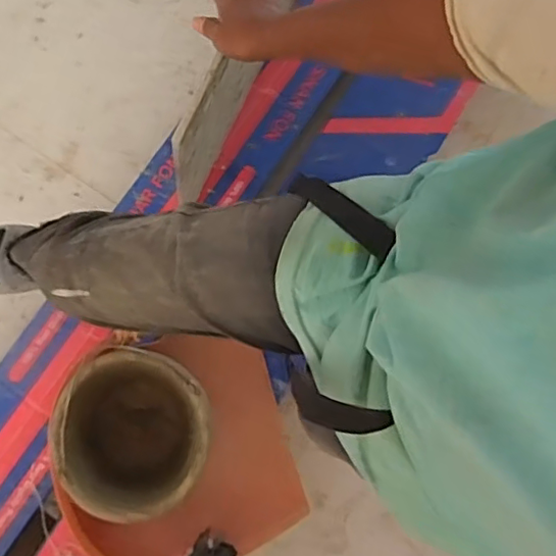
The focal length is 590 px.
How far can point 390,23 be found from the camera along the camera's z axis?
0.422 metres

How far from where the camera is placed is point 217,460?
1.193 m

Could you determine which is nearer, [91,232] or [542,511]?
[542,511]

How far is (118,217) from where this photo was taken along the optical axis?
23.46 inches

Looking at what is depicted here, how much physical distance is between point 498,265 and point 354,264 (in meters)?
0.185

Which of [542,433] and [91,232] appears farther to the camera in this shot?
[91,232]

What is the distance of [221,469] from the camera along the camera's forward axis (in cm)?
118.8

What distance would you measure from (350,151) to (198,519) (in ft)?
2.475

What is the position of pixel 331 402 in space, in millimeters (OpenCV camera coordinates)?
(34, 86, 464)

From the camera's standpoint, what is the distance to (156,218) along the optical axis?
55.4 centimetres

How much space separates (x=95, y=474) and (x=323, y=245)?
75.3cm

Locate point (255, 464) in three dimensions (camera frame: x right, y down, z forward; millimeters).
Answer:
(-55, 345, 1217)

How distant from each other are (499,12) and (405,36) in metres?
0.125

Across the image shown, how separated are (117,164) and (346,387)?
94.9 cm

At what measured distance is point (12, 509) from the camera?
3.696 feet

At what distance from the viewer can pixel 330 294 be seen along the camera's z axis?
0.485 m

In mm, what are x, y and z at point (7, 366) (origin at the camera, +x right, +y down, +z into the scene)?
(-537, 169, 1141)

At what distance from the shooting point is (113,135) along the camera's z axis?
1.300 meters

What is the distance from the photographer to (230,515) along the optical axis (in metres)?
1.151

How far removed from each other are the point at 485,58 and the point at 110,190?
1100mm
